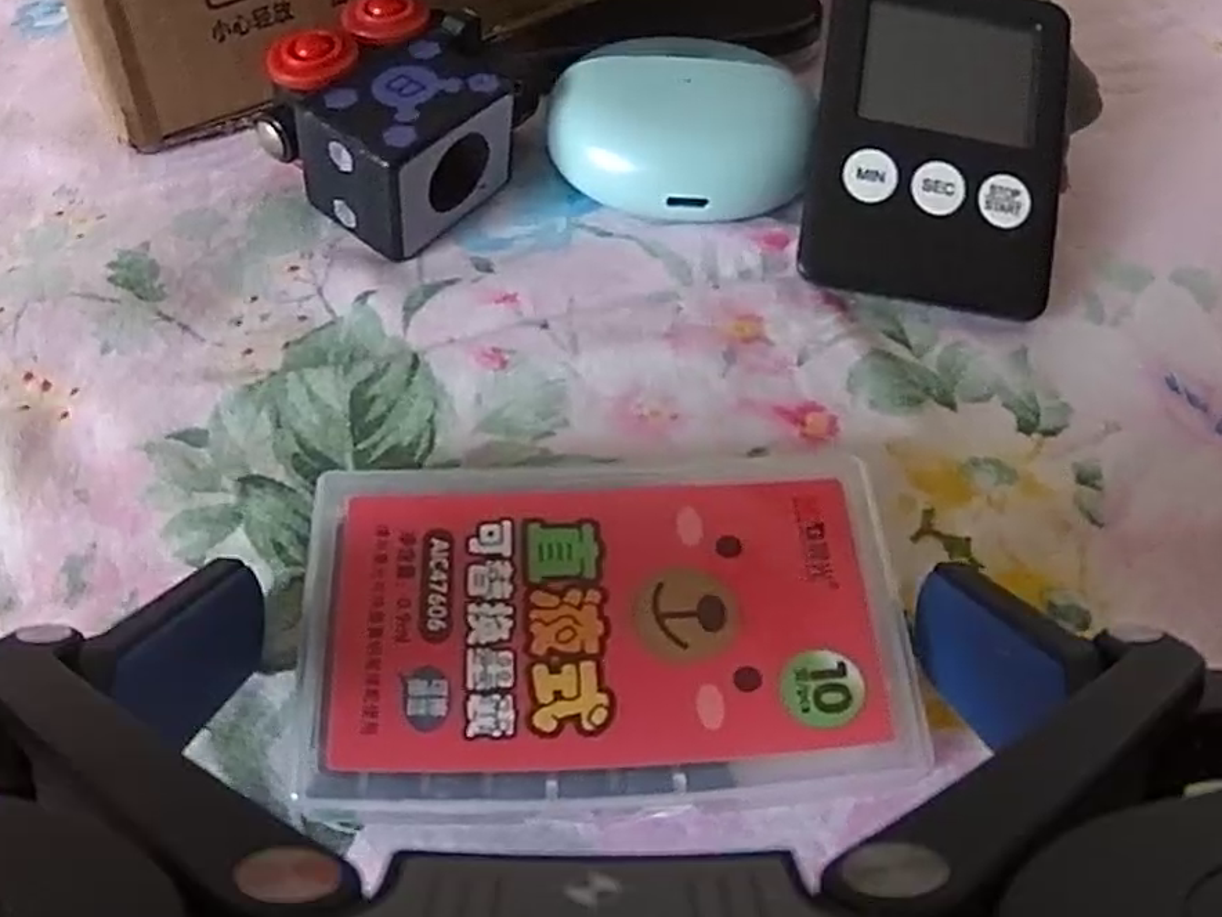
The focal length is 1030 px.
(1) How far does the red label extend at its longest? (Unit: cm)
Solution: Around 7.8 centimeters long.
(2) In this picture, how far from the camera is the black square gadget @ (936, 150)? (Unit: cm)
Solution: The black square gadget @ (936, 150) sits about 19.7 centimeters away.
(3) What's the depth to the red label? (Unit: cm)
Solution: Somewhere near 14.1 centimeters.
